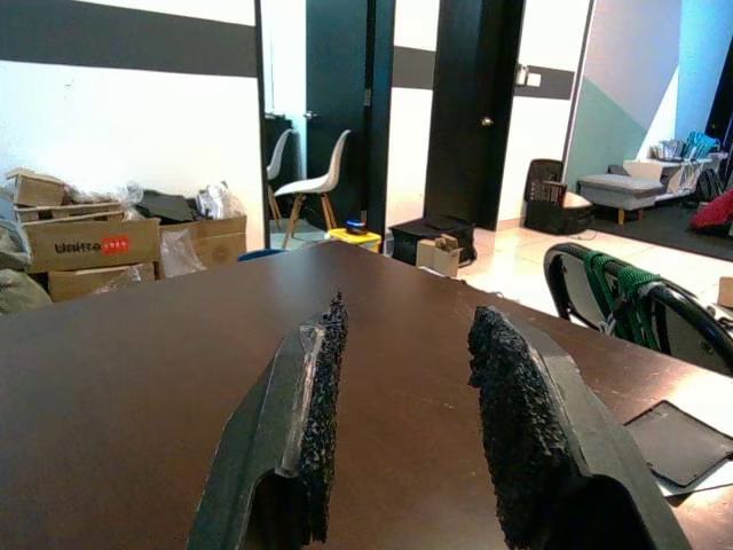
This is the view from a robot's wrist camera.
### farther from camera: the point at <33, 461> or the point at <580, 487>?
point at <33, 461>

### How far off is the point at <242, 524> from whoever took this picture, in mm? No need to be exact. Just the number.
65

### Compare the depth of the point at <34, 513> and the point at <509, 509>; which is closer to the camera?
point at <509, 509>

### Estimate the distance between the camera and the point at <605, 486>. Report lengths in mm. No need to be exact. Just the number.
66

